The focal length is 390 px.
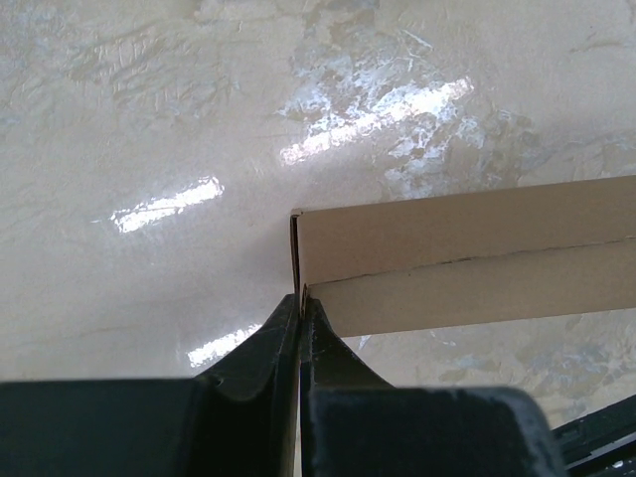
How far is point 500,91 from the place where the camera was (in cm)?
24.1

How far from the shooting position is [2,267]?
236 millimetres

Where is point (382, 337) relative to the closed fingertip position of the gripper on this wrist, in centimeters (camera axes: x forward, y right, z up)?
(10.5, 4.6, -3.8)

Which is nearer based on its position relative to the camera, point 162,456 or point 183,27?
point 162,456

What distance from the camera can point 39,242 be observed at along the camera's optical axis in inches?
9.27

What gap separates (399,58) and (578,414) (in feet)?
0.885

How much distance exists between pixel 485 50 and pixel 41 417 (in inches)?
10.80

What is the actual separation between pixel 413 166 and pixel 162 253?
166mm

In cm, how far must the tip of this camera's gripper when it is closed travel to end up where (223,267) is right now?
11.0

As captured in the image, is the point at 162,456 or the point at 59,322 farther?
the point at 59,322

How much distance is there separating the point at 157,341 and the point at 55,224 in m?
0.095

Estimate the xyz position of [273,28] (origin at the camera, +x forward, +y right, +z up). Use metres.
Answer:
(0.230, -0.030, 0.127)

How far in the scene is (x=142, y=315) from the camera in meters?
0.244

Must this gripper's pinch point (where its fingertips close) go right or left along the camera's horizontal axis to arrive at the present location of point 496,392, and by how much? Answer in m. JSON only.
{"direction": "right", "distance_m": 0.023}

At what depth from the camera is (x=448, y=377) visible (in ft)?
0.850

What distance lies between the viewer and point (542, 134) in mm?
245

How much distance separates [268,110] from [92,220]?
12.7cm

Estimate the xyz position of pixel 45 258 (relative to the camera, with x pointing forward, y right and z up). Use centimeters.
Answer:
(23.7, -17.2, -1.1)

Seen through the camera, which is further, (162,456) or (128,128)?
(128,128)

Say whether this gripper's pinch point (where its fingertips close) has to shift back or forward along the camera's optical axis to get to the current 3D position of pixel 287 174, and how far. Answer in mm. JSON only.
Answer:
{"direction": "forward", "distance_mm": 91}

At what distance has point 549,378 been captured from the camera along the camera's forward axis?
10.37 inches

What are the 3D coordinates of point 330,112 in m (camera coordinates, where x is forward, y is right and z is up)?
(0.237, 0.004, 0.079)

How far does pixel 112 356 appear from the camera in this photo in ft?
0.804

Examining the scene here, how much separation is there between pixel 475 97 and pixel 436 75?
28 mm

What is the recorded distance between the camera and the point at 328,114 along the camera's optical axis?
237 millimetres
